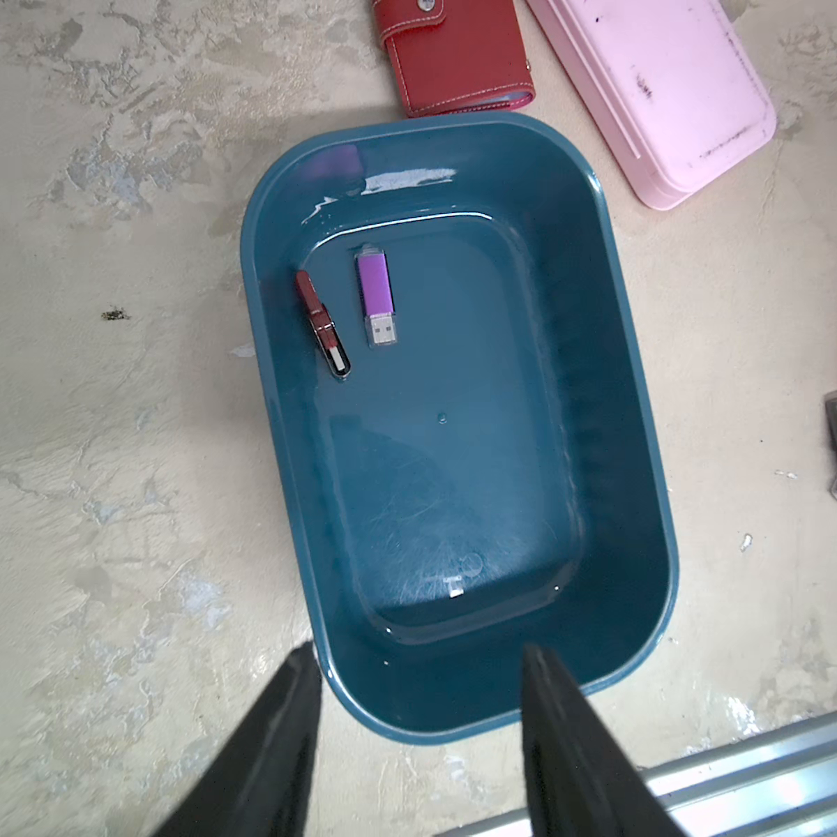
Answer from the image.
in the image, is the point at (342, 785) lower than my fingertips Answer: Yes.
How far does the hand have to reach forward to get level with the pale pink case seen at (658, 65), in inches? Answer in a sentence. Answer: For the fingertips to be even with the pale pink case seen at (658, 65), the arm must advance 9.9 inches.
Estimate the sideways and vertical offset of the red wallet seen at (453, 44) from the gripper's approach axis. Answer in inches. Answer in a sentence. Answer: The in-plane displacement from the gripper axis to the red wallet seen at (453, 44) amounts to 0.5 inches to the right and 5.4 inches up.
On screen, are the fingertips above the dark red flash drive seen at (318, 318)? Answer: No.
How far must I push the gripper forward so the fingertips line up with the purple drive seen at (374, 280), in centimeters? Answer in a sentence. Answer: The forward offset of the purple drive seen at (374, 280) from the gripper's fingertips along the gripper's axis is 19.3 centimeters.
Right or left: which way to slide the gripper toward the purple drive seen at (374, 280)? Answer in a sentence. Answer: From the hand's current position, the purple drive seen at (374, 280) is to the left.
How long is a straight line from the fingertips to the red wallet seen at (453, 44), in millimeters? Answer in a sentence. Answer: Distance from the claw tips to the red wallet seen at (453, 44) is estimated at 287 millimeters.
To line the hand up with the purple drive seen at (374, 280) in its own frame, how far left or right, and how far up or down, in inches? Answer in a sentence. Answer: In the tool frame, pointing the fingers straight at the purple drive seen at (374, 280) calls for a shift of 1.2 inches to the left and 1.2 inches up.
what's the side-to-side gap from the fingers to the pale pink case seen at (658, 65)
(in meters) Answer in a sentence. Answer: The lateral move that lines the hand up with the pale pink case seen at (658, 65) is 0.127 meters to the right.
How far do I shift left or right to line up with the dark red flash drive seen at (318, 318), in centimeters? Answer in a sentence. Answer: Measured sideways from the fingers, the position of the dark red flash drive seen at (318, 318) is 5.7 centimeters to the left.
